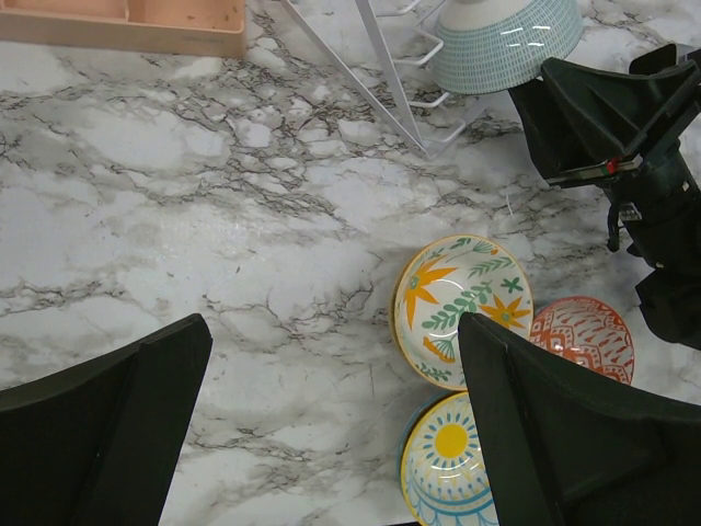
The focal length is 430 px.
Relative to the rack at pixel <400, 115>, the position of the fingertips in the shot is lower.
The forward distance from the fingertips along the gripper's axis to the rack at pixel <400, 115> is 281 millimetres.
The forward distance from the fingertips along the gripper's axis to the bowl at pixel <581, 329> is 137 millimetres.
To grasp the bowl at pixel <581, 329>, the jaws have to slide right.
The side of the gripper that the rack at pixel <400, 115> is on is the right.
